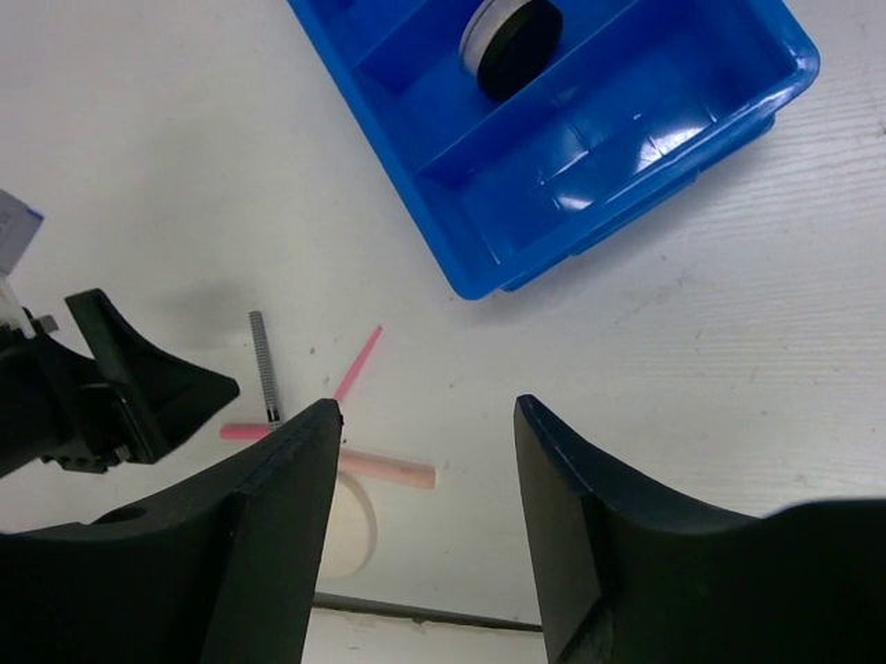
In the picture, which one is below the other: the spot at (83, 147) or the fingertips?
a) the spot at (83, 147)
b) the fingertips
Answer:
b)
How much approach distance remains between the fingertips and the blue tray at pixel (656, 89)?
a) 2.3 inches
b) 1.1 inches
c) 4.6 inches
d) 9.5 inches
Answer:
d)
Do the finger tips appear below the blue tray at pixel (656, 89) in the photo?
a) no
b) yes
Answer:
b)
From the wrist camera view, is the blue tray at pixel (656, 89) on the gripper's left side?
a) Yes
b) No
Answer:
b)
